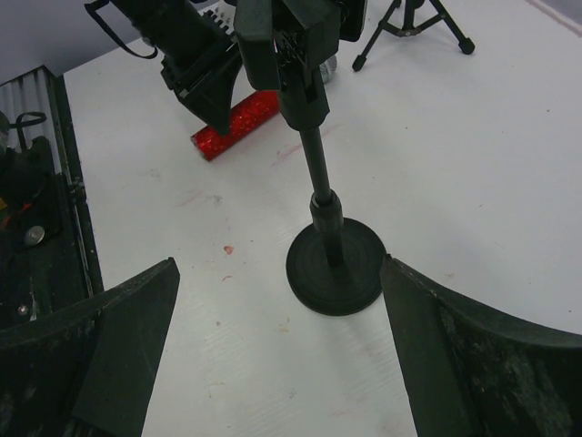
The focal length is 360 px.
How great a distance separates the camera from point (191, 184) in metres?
0.480

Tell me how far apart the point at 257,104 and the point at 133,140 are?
0.205m

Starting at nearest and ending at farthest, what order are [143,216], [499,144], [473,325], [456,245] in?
[473,325]
[456,245]
[499,144]
[143,216]

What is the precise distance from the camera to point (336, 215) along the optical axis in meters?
0.270

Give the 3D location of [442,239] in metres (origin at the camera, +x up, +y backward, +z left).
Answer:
(-0.021, -0.385, -0.161)

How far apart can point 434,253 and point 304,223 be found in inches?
5.82

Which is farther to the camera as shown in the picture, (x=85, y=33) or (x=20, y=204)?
(x=85, y=33)

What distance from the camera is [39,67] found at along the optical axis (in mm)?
665

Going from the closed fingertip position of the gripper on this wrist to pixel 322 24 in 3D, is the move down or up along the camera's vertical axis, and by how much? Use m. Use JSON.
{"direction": "up", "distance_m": 0.083}

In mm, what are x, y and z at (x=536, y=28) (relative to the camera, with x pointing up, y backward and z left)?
(270, -497, -343)

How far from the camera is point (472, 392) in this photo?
0.248 ft

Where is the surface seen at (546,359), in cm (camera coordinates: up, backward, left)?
(-2.1, -5.3, -3.8)

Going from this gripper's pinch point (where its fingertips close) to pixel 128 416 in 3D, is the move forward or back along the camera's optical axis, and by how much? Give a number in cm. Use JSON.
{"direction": "back", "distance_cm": 4.5}

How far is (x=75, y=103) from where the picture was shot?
602mm

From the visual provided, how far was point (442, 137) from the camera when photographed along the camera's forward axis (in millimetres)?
444

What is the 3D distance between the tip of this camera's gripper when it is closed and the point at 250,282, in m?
0.261

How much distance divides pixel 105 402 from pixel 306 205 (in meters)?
0.355

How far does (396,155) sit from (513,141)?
13.7cm

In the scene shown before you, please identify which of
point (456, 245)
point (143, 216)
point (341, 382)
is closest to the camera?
point (341, 382)

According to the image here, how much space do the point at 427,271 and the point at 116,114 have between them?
0.519m

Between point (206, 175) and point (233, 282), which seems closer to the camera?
point (233, 282)

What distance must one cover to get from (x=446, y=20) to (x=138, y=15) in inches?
15.09

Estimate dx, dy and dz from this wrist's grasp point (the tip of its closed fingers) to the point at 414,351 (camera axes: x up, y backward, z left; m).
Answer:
(-0.021, 0.038, -0.044)

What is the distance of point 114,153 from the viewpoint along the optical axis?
53.1 cm

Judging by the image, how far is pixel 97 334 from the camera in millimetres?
88

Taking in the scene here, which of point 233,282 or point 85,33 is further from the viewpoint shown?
point 85,33

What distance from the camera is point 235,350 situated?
0.371 metres
